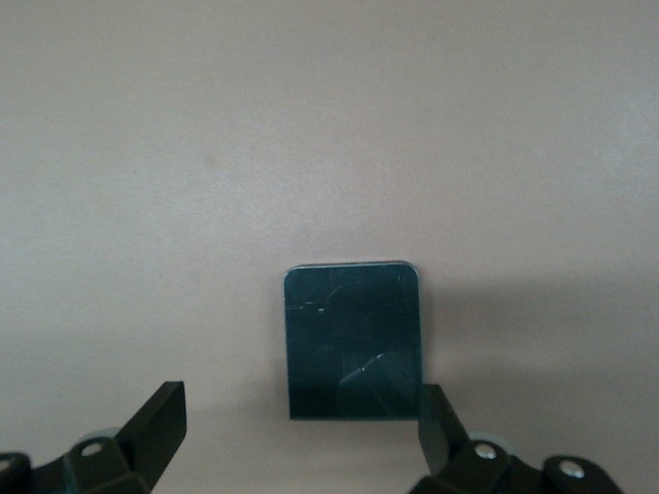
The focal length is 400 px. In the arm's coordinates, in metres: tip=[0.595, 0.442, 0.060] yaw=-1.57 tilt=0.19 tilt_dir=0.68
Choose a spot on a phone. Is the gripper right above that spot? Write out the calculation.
Phone: at (353, 324)
Going straight down, the gripper lands at: (321, 363)
Gap right in the image ≈ 0.018 m
Gap up in the image ≈ 0.021 m
Image right, in the arm's axes = (cos(yaw), sin(yaw)) = (cos(-1.57), sin(-1.57)) = (0.001, -1.000)
Image up, in the arm's axes = (-sin(yaw), cos(yaw)) = (1.000, 0.001)
Move = gap right × image right + gap up × image up = 0.018 × (0.001, -1.000) + 0.021 × (1.000, 0.001) = (0.021, -0.018) m
New position = tip + move = (0.595, 0.442) + (0.021, -0.018) = (0.616, 0.424) m
Length of the move = √(0.021² + (-0.018)²) = 0.028 m
Lined up (within 0.02 m)? 0.028 ≥ 0.02, so no
